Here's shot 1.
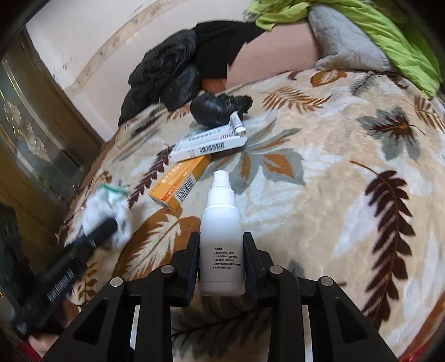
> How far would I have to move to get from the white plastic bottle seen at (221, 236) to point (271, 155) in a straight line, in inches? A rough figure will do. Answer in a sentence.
A straight line from the white plastic bottle seen at (221, 236) to point (271, 155) would be 6 in long.
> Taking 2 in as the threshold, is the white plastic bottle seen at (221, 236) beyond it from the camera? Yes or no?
Yes
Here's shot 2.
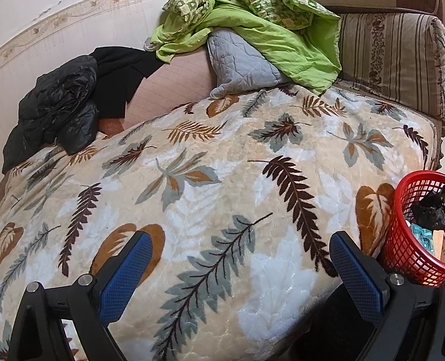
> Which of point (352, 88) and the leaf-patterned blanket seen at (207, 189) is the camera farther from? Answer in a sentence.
Comparing how far point (352, 88) and the leaf-patterned blanket seen at (207, 189) are from the camera, the farther is point (352, 88).
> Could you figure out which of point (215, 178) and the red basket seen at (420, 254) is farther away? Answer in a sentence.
Of point (215, 178) and the red basket seen at (420, 254), the more distant from the viewpoint is point (215, 178).
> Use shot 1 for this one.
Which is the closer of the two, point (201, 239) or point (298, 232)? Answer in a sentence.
When point (201, 239) and point (298, 232) are compared by distance to the camera, the closer is point (201, 239).
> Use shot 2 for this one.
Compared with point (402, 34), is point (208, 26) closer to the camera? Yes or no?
No
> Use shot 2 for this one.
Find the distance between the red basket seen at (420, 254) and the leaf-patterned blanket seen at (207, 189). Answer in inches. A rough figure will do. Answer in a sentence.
The distance from the red basket seen at (420, 254) to the leaf-patterned blanket seen at (207, 189) is 13 in.
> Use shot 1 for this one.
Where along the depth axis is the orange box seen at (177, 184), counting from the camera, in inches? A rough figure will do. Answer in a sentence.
The z-distance from the camera to the orange box seen at (177, 184) is 9 in.
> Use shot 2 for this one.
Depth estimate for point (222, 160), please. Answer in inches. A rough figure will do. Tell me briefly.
Point (222, 160) is at a depth of 16 in.
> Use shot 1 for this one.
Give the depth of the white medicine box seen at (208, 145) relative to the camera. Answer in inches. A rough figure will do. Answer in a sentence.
The camera is separated from the white medicine box seen at (208, 145) by 9 in.
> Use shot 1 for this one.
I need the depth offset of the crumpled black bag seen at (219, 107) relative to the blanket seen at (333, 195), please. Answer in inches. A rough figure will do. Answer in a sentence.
Compared with the blanket seen at (333, 195), the crumpled black bag seen at (219, 107) is farther from the lens by 4 in.
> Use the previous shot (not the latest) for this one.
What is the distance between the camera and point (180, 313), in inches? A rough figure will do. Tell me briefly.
The depth at point (180, 313) is 5 in.
